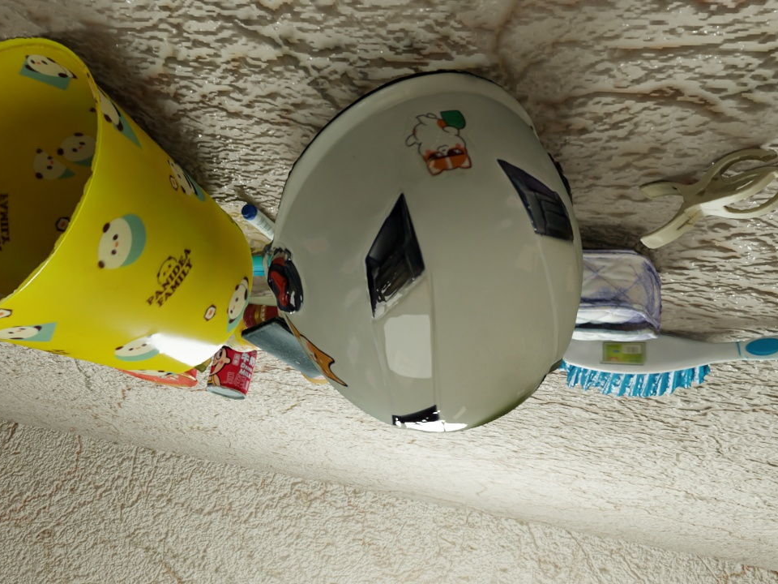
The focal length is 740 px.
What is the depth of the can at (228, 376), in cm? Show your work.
Edges: (235, 350), (223, 397)
Actual span: about 7.6 cm
Apparent span = sqrt((235 - 223)^2 + (397 - 350)^2) = 49 px
Distance = focal length * actual span / apparent span = 740 * 7.6 / 49 = 114.8 cm
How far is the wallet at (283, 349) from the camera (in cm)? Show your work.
Edges: (243, 331), (323, 377)
Actual span: about 11.6 cm
Apparent span = sqrt((323 - 243)^2 + (377 - 331)^2) = 92 px
Distance = focal length * actual span / apparent span = 740 * 11.6 / 92 = 93.3 cm
